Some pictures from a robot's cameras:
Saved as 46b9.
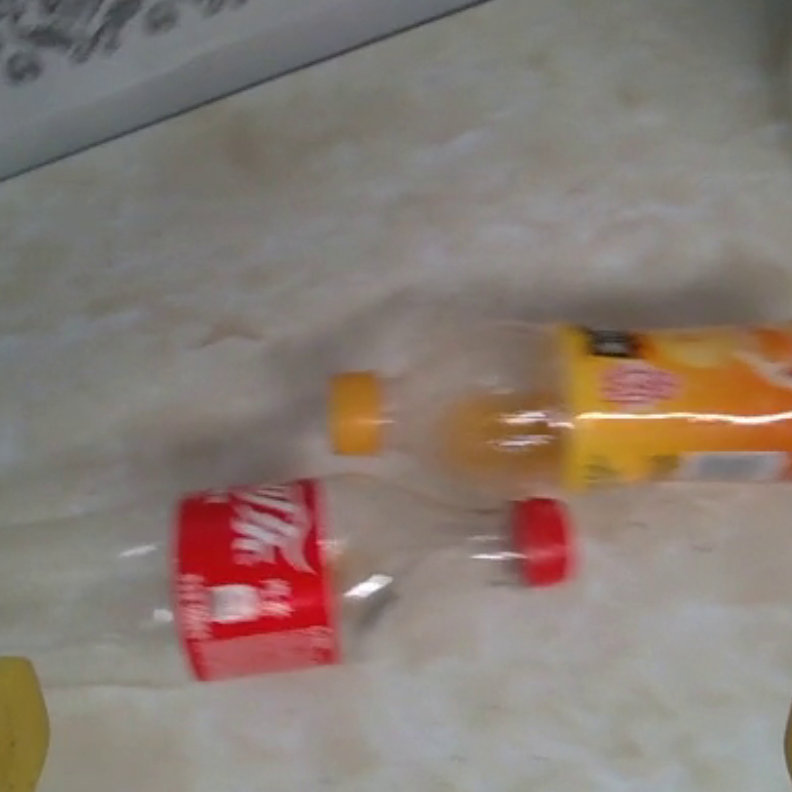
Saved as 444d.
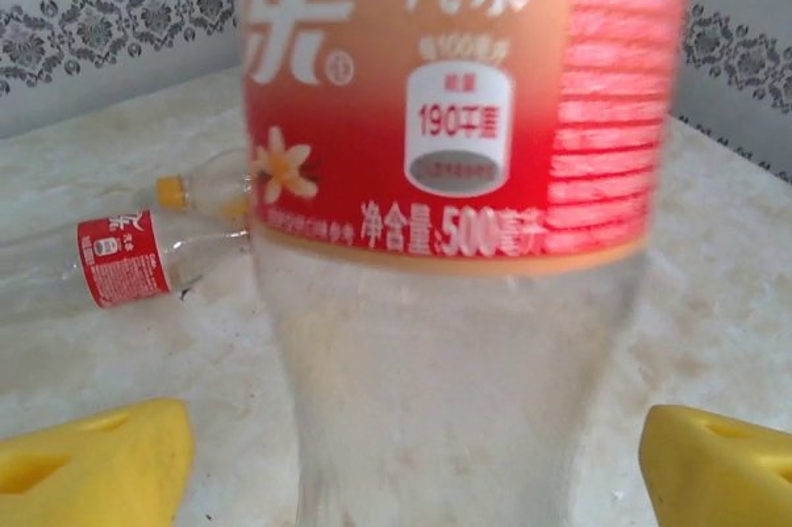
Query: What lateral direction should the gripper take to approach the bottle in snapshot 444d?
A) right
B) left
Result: B
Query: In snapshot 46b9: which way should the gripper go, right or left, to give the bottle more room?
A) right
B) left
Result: A
